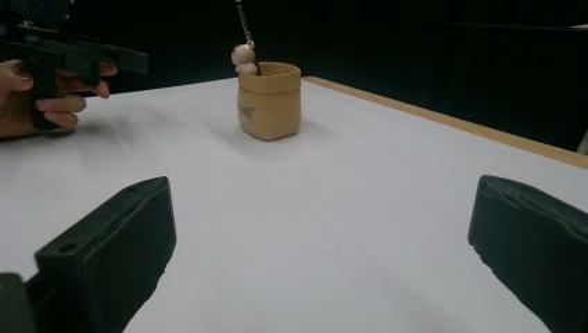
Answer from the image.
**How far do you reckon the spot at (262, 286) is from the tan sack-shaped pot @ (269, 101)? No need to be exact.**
0.21m

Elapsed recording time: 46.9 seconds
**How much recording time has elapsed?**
The elapsed recording time is 46.9 seconds.

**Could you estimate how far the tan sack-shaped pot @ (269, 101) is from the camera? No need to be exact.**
0.34m

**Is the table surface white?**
Yes, the table surface is white.

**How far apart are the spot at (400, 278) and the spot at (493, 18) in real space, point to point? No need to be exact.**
1.82m

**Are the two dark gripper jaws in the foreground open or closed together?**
open

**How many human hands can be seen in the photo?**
one

